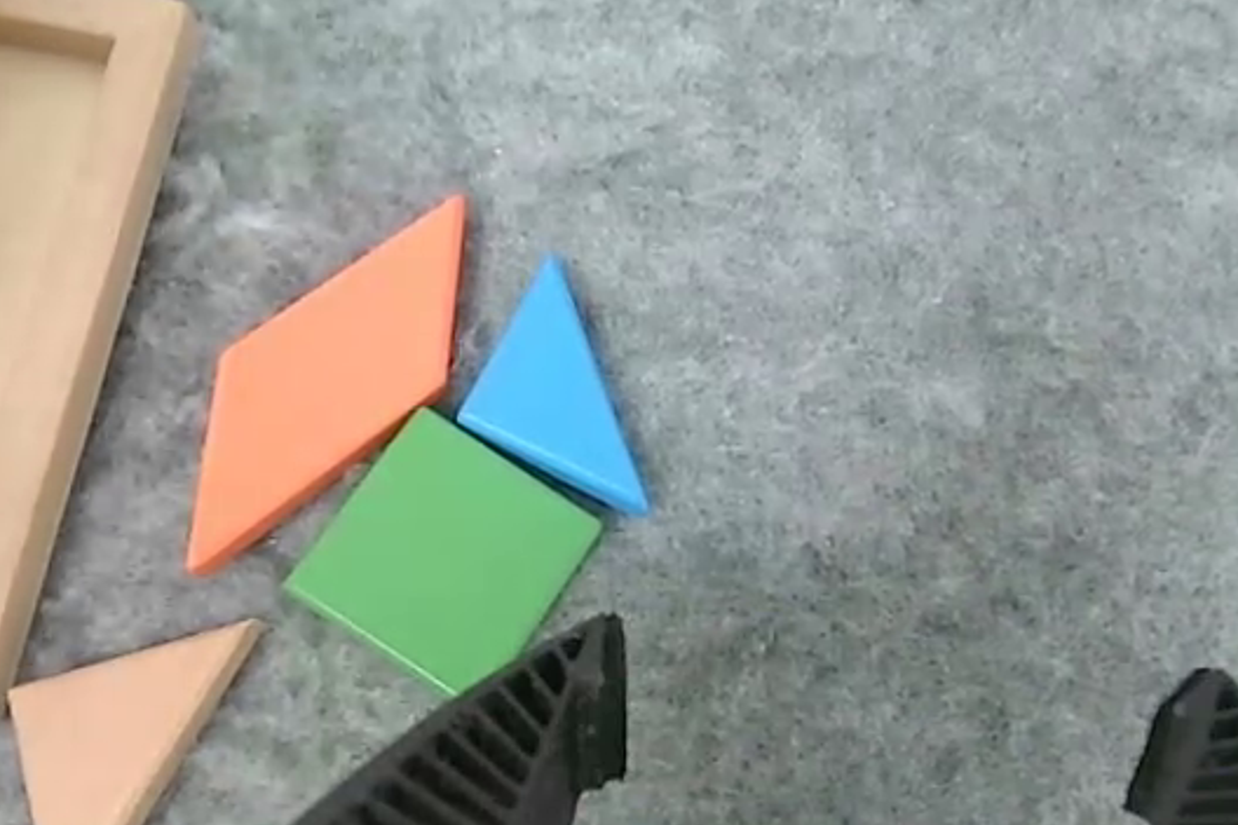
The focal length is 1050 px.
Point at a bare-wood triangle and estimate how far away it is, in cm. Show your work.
Position in the image: (116, 739)
Opposite edges: (16, 687), (170, 782)
Span in the image = √((170 - 16)² + (782 - 687)²) = 181 px
True span ≈ 2.6 cm
Depth = focal length × true span / span in the image = 1050 × 2.6 / 181 = 15.1 cm
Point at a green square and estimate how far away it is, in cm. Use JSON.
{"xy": [449, 554], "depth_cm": 16.6}
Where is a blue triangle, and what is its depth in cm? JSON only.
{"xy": [549, 394], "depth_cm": 17.5}
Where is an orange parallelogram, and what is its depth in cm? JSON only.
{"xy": [324, 411], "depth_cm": 16.9}
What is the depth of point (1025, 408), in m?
0.195
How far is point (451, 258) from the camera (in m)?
0.179
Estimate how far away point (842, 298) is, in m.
0.194
